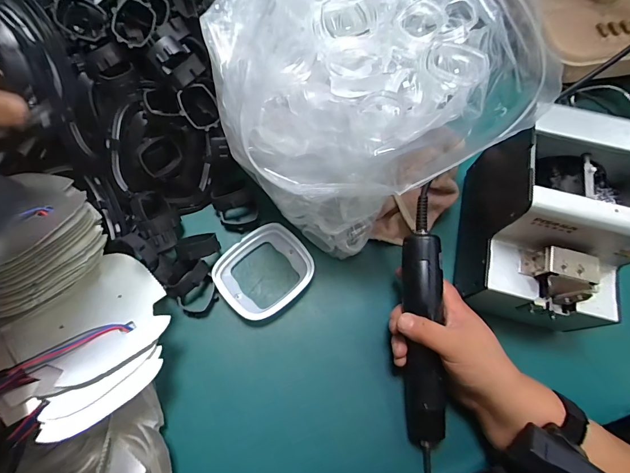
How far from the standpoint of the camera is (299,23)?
298 mm

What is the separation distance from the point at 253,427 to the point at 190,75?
1.238 feet

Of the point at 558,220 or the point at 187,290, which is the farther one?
the point at 187,290

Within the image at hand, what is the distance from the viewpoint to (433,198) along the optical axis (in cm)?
43.6

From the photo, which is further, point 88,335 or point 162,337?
point 162,337

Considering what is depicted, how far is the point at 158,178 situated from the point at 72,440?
25.6 cm

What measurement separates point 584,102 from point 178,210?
582 mm

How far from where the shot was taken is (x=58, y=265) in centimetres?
29.6

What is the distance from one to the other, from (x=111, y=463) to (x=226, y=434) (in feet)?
0.364

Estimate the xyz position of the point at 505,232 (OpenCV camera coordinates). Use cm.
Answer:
(18.0, -0.4, 35.4)

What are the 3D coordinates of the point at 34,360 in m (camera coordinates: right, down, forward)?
(-0.224, 0.098, 0.276)

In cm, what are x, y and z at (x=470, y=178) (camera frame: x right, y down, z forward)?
(19.5, -7.3, 46.9)

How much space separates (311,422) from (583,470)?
23.7cm

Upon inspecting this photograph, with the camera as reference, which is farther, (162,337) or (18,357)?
(162,337)

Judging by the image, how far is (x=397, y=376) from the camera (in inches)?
15.24

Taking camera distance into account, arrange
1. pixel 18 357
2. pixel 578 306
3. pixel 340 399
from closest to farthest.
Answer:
pixel 18 357, pixel 578 306, pixel 340 399

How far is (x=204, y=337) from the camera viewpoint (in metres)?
0.395

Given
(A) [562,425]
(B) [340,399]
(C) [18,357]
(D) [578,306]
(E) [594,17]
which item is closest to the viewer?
(C) [18,357]

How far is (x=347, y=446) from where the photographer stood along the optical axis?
0.387 metres

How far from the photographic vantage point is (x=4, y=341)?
28.0cm

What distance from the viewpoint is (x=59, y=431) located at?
269 millimetres

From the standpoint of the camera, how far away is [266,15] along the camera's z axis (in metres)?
0.298

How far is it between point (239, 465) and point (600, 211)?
1.366 feet
